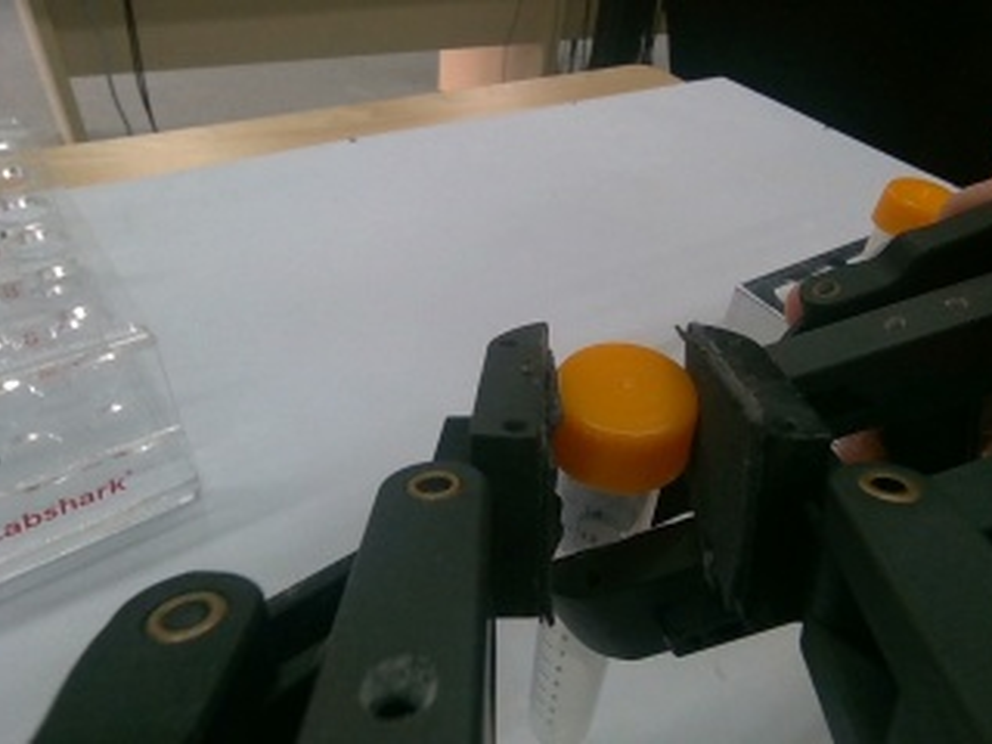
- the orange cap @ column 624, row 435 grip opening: 0.7 inches
